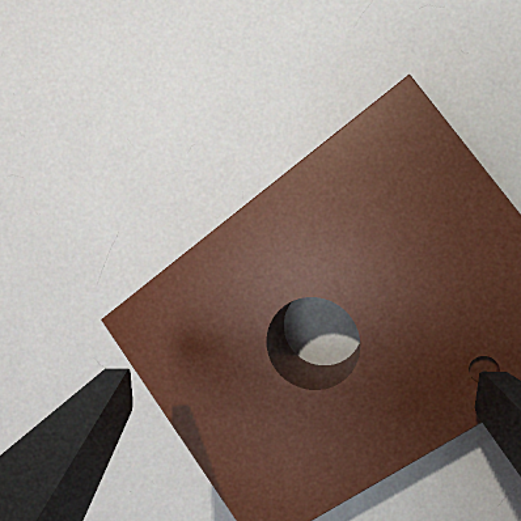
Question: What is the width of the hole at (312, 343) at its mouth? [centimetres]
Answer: 2.7

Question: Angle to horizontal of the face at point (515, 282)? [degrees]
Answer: 0

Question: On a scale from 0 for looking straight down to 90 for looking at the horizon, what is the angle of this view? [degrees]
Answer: 13

